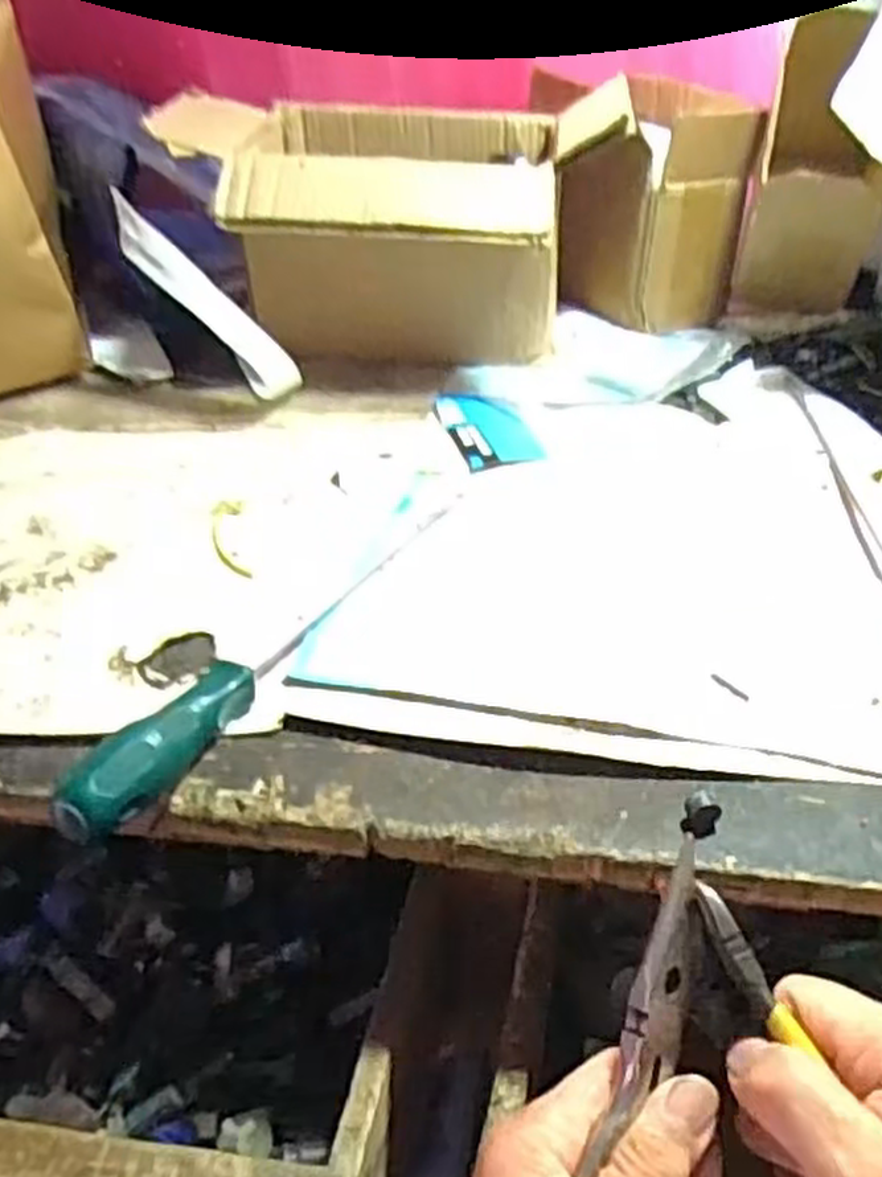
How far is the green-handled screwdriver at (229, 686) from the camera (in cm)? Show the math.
Edges: (50, 813), (458, 500)
Real size across the view ≈ 23.6 cm
Size in the image = √((458 − 50)² + (813 − 500)²) = 514 px
Focal length ≈ 980 px
Distance from the camera = focal length × real size ÷ size in the image = 980 × 23.6 ÷ 514 = 45.0 cm
